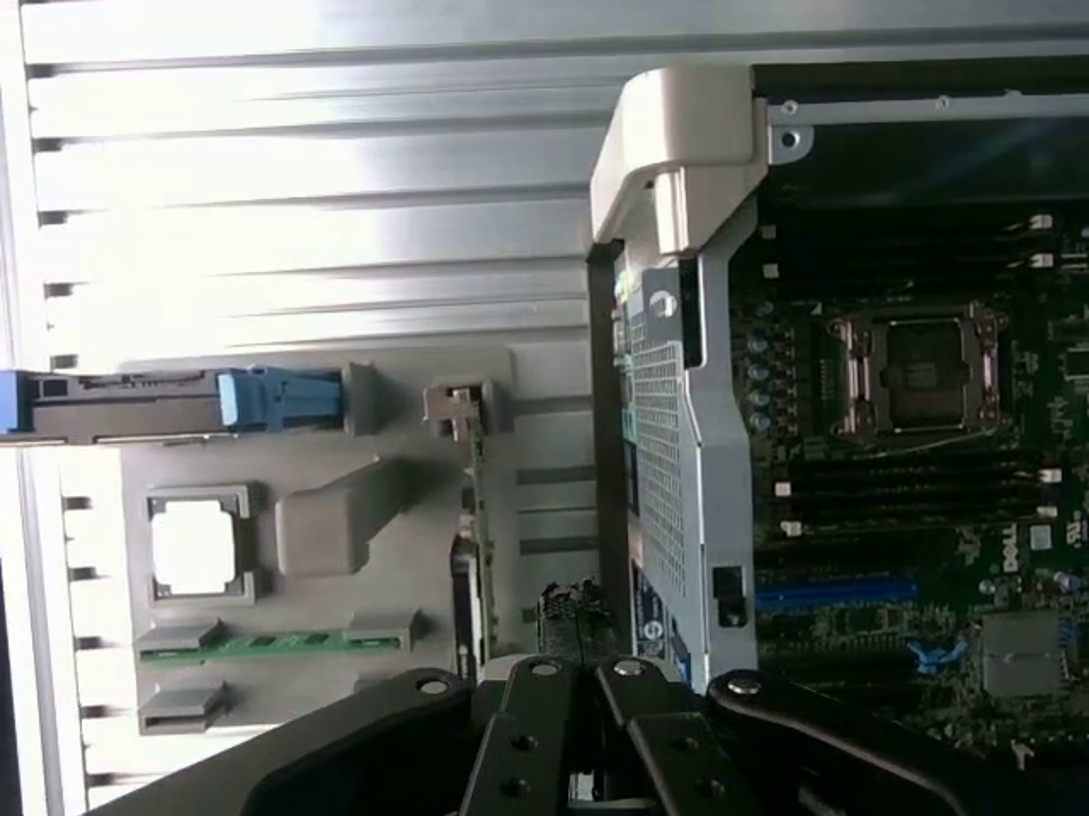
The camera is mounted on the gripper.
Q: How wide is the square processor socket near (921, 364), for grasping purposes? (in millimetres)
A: roughly 85 millimetres
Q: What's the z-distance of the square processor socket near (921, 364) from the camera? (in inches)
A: About 14.2 inches.
